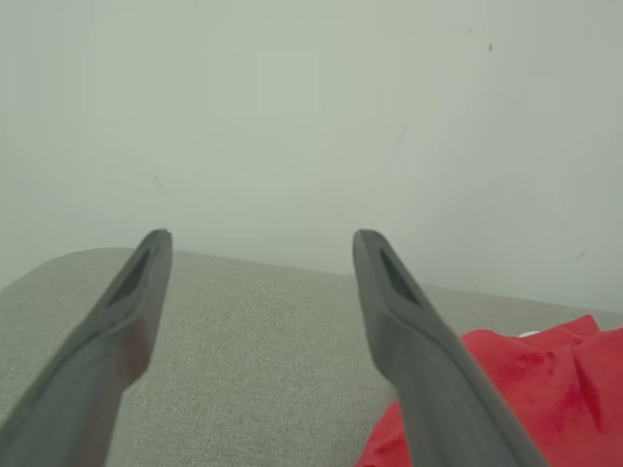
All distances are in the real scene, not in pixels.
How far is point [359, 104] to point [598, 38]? 25.6 centimetres
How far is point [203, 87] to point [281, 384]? 36.9 centimetres
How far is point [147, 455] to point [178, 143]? 39.7 centimetres
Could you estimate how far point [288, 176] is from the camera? 56.5 centimetres
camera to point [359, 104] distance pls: 53.0 centimetres
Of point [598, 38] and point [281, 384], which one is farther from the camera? point [598, 38]
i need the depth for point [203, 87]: 52.4 centimetres
